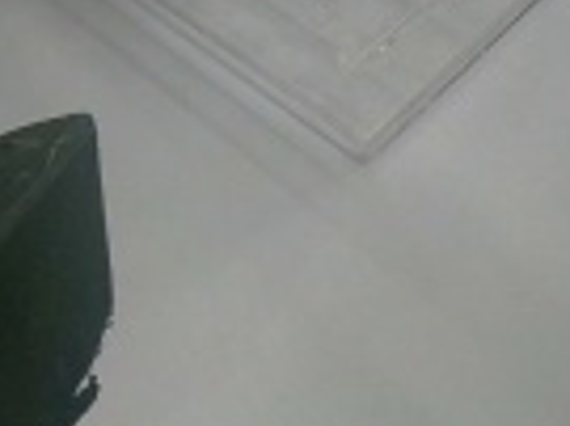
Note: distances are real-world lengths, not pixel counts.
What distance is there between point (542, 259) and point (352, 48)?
61mm

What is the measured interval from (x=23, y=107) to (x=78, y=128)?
6.11 inches

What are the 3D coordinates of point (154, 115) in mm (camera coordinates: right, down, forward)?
(-33, -25, 237)

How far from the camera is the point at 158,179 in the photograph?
0.742ft

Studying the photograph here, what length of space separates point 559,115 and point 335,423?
0.090 meters

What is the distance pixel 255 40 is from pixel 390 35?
0.183 ft

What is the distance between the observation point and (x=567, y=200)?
0.667 feet

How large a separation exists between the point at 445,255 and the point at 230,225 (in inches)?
1.99

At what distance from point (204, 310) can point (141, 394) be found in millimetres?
22

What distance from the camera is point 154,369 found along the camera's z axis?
200 mm

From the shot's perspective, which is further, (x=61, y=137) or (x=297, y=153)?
(x=297, y=153)

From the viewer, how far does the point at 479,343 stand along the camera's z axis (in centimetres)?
19.0

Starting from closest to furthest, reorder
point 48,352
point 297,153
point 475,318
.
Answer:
point 48,352 < point 475,318 < point 297,153

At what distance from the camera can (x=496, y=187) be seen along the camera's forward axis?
0.208 metres

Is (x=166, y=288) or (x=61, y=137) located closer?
(x=61, y=137)

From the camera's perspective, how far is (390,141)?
22.0 cm

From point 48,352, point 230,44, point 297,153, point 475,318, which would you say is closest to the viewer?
point 48,352

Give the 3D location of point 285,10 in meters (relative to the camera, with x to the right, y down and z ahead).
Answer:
(0.000, -0.047, 0.213)

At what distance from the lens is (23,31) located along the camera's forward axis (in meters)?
0.260

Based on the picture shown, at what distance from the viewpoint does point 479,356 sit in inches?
7.42

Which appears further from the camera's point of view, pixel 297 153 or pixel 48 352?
pixel 297 153

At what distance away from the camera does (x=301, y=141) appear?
225 mm

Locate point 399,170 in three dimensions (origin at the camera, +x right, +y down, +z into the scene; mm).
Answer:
(27, -10, 215)
